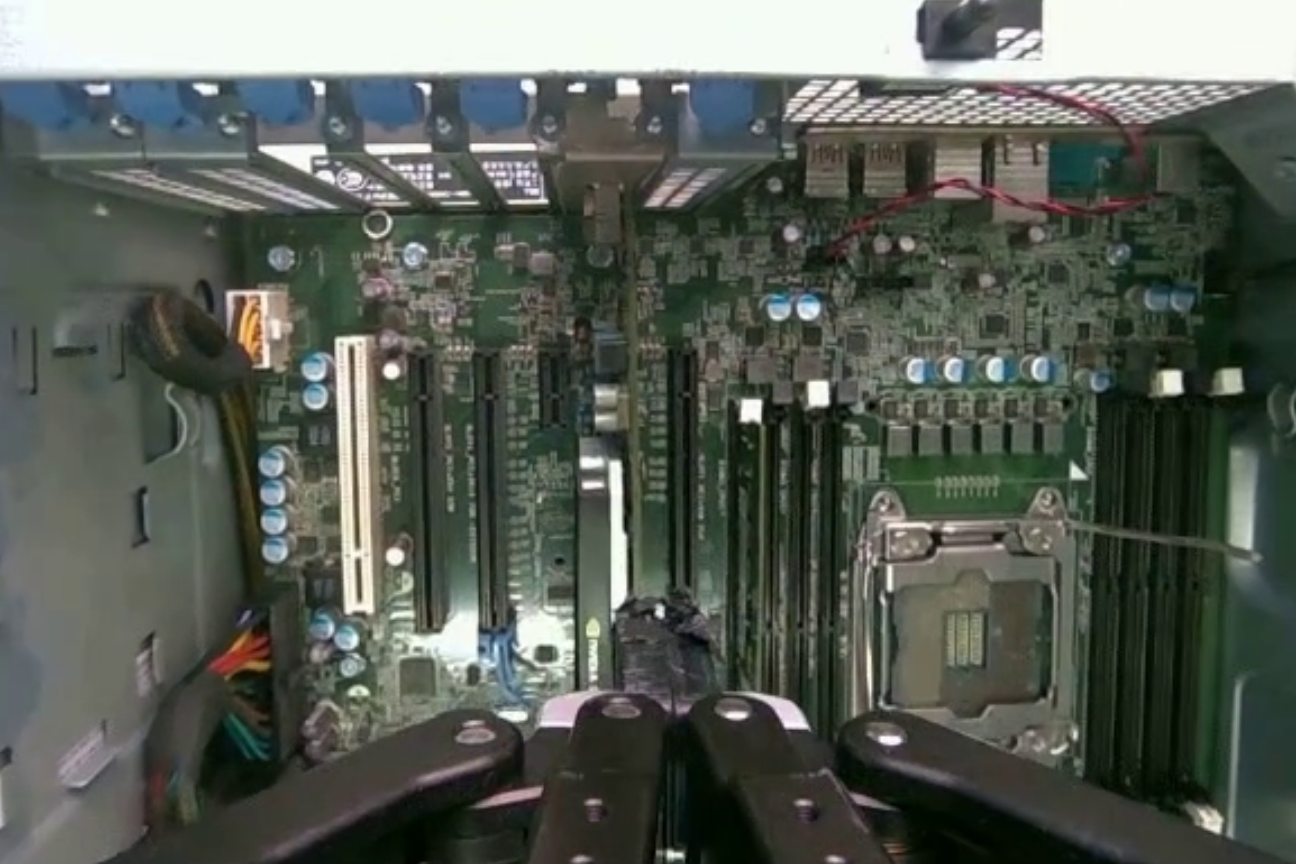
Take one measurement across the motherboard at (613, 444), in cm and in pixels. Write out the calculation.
Real size: about 27.6 cm
Opposite edges: (260, 436), (1102, 456)
Size in pixels = sqrt((1102 - 260)^2 + (456 - 436)^2) = 842 px
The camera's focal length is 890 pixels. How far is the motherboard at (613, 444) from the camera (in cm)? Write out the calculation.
Depth = focal length * real size / size in pixels = 890 * 27.6 / 842 = 29.2 cm
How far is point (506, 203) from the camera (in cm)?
26.2
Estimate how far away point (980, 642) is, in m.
0.29
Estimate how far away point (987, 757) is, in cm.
9.8
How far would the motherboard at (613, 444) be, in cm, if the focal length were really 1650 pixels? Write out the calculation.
Depth = focal length * real size / size in pixels = 1650 * 27.6 / 842 = 54.1 cm
